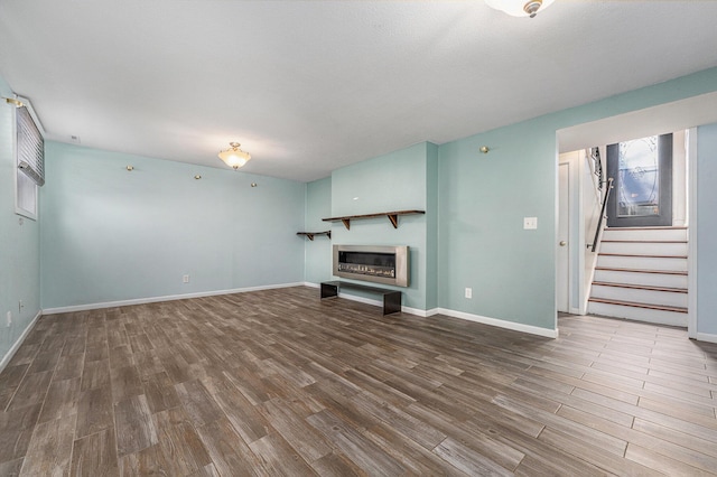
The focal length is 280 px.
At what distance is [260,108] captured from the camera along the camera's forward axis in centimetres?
294

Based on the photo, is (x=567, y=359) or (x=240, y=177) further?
(x=240, y=177)

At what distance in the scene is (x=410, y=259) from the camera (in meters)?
4.08

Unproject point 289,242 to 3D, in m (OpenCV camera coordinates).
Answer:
(-1.60, 0.09, 6.47)

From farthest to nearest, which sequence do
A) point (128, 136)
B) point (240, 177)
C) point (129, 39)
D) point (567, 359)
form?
point (240, 177) > point (128, 136) > point (567, 359) > point (129, 39)

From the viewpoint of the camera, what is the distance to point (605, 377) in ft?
7.02

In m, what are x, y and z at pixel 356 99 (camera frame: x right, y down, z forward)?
(-0.02, -1.38, 2.76)

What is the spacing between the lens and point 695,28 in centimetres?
181

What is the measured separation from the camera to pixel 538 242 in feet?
10.4

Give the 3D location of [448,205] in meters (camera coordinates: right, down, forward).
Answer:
(1.29, -0.47, 3.99)

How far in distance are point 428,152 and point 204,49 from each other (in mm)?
2858

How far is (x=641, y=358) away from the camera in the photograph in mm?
2471

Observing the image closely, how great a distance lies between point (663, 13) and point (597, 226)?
12.0ft

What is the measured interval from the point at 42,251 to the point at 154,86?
3.31 meters

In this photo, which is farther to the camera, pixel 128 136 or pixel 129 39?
pixel 128 136

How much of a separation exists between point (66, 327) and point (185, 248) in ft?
6.43

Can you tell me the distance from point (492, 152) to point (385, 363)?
9.37 ft

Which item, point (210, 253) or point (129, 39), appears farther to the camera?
point (210, 253)

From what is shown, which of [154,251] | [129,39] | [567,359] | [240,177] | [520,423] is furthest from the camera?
[240,177]

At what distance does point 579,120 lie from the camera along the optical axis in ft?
9.34

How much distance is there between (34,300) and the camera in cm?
350

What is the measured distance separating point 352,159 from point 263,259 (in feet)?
9.60

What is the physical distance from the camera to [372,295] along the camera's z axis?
465 cm
